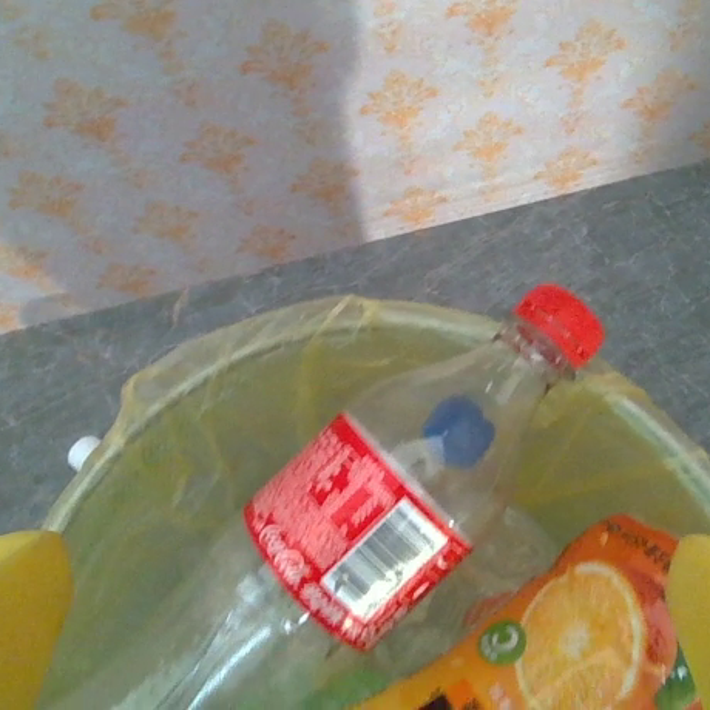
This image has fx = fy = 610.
Camera-frame coordinates of the bottle (x right, y down, z forward), in inches? -> 0.1, 2.0, 6.7
How many inches is the red-and-tan label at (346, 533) from the camera along each axis? The axes are x right, y down, z forward; give signed x, y, z. -> -0.2, 2.2, 6.7
